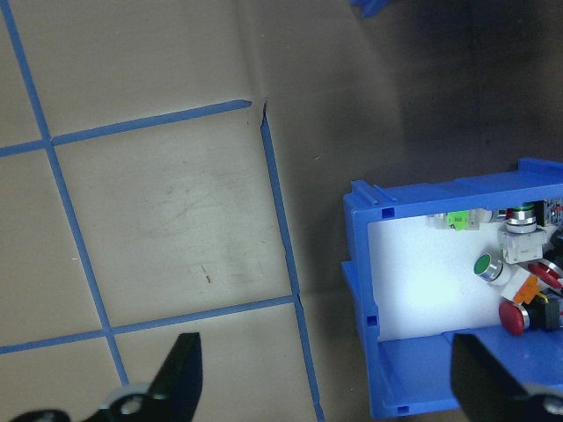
In this picture, how far from the camera is the button box @ x=387, y=265, in cm? Tell me briefly. The z-distance from the camera to the button box @ x=387, y=265 is 47.2 centimetres.
please estimate depth for pixel x=164, y=274
I need it in cm. Tell me briefly. Seen from the camera, pixel x=164, y=274 lies at a depth of 49.3 centimetres.
Tell me the distance from the viewpoint to pixel x=250, y=43. I need it in cm. Tell me briefly. Looking through the camera, pixel x=250, y=43 is about 43.3 centimetres away.
Camera-to-pixel x=127, y=309 range, in cm? Tell me briefly. In this image, the depth of pixel x=127, y=309 is roughly 50.4 centimetres.
Work out how far the button box @ x=387, y=265 is from pixel x=250, y=43. I need it in cm. Tell me briefly. The segment joining the button box @ x=387, y=265 and pixel x=250, y=43 has a length of 29.0 centimetres.
